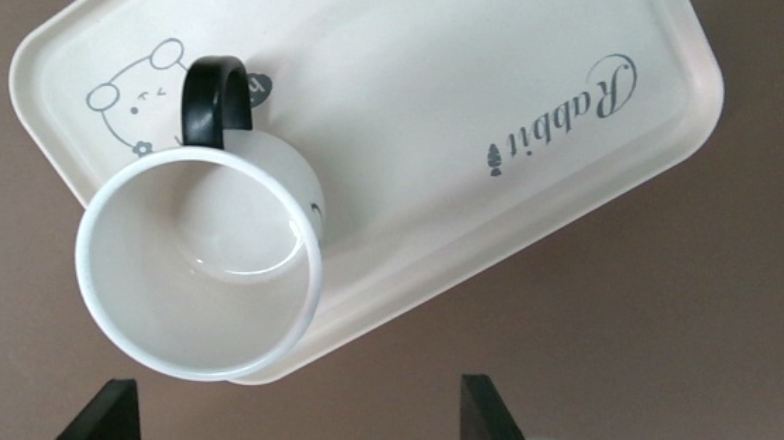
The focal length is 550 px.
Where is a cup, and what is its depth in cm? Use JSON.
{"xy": [199, 268], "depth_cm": 29.7}
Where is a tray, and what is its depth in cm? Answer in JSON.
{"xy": [456, 14], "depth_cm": 26.5}
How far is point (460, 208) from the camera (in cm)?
28.8
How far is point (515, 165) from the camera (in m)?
0.282
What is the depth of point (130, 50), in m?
0.273
